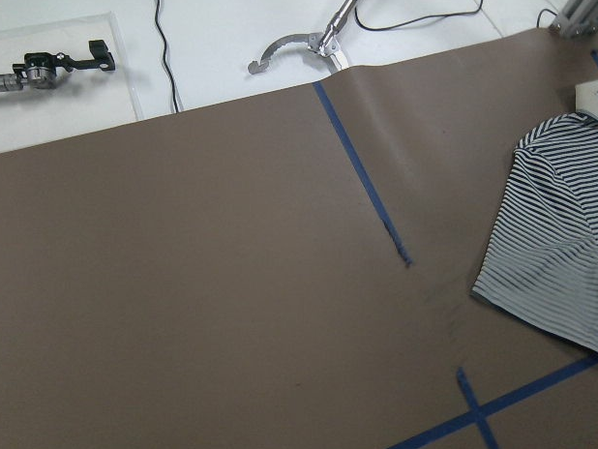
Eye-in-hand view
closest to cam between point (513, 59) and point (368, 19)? Point (513, 59)
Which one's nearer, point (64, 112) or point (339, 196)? Point (339, 196)
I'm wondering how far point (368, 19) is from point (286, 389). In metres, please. Approximately 0.630 m
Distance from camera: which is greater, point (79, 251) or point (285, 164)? Point (285, 164)
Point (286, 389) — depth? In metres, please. Approximately 0.396 m
